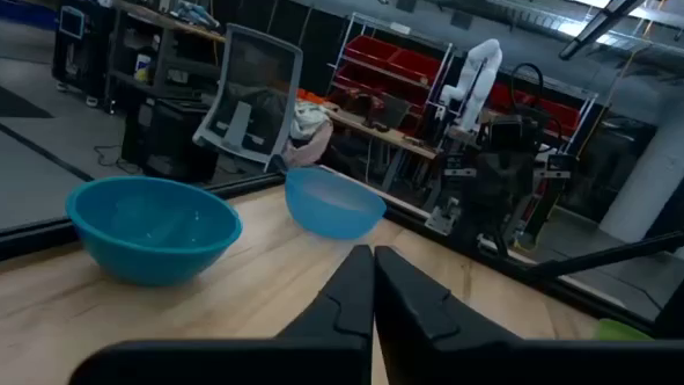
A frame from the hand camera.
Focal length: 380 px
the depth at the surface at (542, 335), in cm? ~52.8 centimetres
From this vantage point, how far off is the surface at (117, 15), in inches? ~129.8 inches
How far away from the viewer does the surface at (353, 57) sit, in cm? ~411.5 centimetres
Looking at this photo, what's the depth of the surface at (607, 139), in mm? ~4027 millimetres
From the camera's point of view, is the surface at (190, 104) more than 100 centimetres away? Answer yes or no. yes
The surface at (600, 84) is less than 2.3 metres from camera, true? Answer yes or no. no
